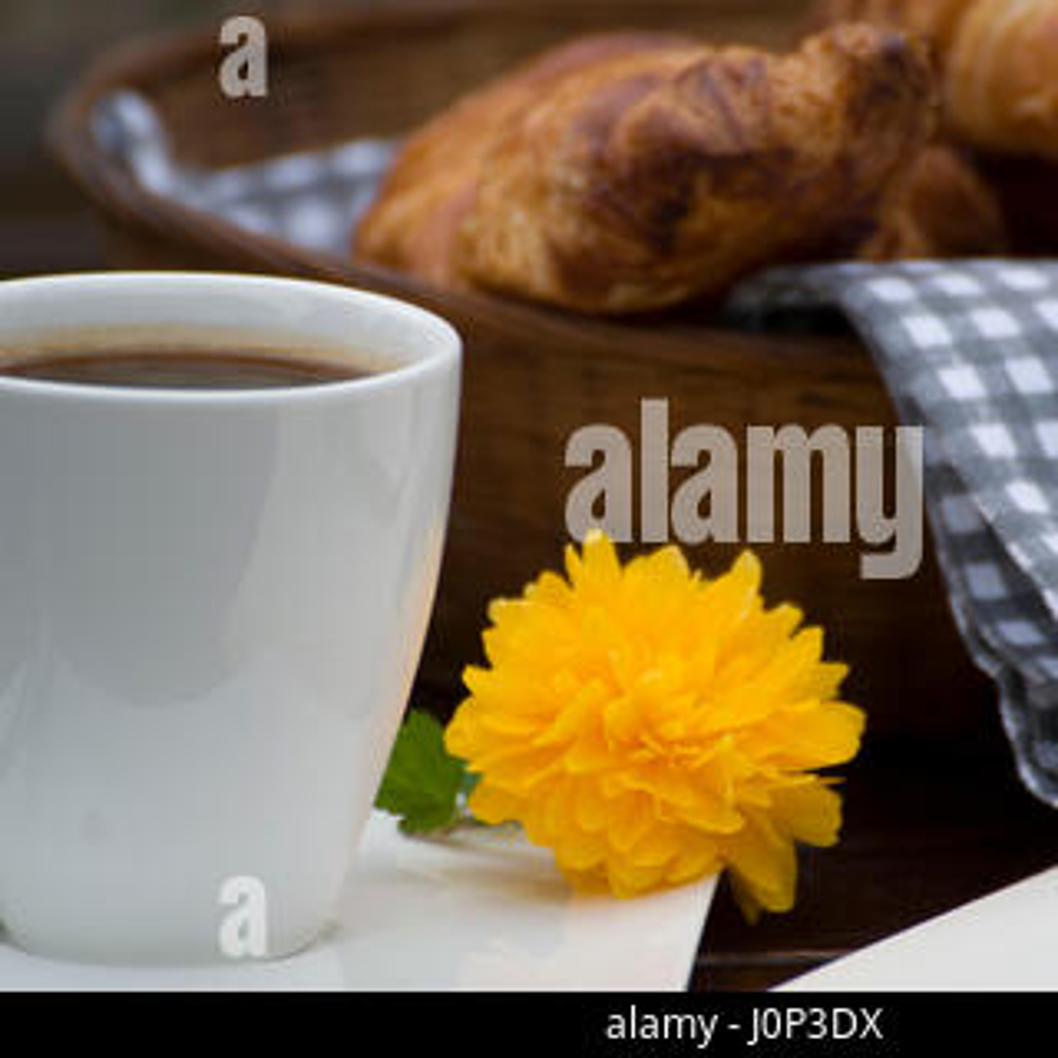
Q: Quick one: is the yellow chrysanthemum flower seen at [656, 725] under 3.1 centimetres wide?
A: No.
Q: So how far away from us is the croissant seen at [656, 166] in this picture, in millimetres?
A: 556 millimetres, roughly.
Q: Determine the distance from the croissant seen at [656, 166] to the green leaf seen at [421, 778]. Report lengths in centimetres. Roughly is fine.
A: It comes to 11 centimetres.
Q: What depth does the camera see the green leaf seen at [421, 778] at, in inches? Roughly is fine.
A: About 20 inches from the camera.
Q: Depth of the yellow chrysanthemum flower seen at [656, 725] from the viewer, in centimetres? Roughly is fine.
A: The camera is 48 centimetres from the yellow chrysanthemum flower seen at [656, 725].
